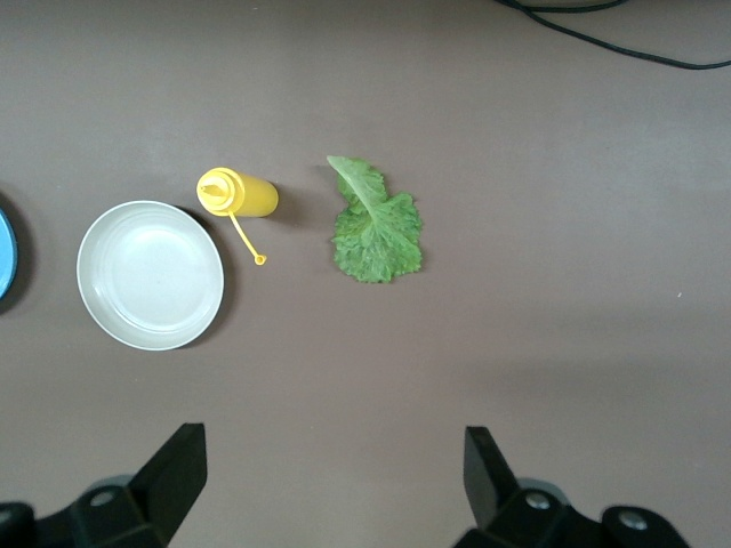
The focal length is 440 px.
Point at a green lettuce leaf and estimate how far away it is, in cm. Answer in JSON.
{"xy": [376, 226], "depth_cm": 54.5}
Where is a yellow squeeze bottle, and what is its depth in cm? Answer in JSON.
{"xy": [238, 194], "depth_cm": 43.4}
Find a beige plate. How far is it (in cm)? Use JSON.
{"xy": [150, 276], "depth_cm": 59.1}
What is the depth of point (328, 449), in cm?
61.2
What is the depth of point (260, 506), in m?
0.631
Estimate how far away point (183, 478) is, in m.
0.132
